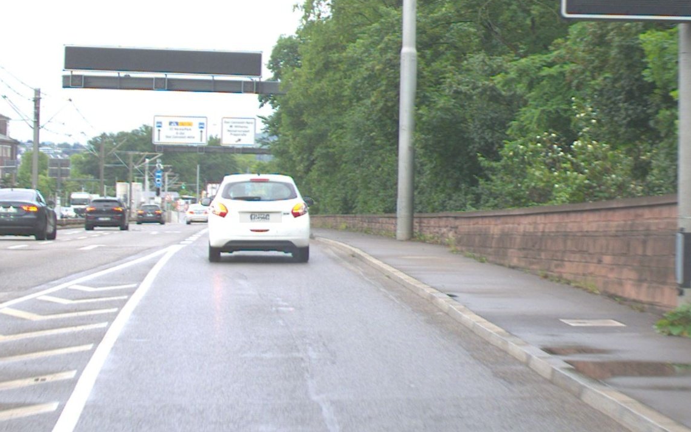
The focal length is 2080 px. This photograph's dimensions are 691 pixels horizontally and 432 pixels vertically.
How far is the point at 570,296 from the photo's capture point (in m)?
22.4

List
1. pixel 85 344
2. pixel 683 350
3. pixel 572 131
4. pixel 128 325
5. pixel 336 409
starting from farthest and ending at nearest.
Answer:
pixel 572 131, pixel 128 325, pixel 85 344, pixel 683 350, pixel 336 409

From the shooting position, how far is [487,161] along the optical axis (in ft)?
154

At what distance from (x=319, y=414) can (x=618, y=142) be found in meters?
21.1

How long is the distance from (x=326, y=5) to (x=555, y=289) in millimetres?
45449

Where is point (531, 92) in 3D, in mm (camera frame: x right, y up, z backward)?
(3951, 2613, -44177)

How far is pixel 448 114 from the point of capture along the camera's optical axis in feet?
152

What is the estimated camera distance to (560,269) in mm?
26875

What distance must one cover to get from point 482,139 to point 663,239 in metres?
26.1

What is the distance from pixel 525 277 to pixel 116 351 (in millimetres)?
10287

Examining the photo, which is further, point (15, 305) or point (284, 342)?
point (15, 305)

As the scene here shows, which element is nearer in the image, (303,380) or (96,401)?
(96,401)

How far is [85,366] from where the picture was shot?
623 inches

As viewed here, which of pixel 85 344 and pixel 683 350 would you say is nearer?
pixel 683 350

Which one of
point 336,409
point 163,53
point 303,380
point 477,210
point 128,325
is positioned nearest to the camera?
point 336,409

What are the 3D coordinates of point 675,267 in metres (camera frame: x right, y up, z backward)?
(3.15, -0.49, -19.76)

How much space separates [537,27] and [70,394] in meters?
40.2

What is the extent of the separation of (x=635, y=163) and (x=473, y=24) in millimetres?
24604

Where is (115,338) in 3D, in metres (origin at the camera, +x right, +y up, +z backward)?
(-2.01, -1.07, -18.28)

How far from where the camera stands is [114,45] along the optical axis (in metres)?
80.1

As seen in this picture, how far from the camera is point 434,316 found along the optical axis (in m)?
20.8

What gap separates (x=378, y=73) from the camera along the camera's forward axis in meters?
56.8

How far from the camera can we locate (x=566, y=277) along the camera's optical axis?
86.3ft
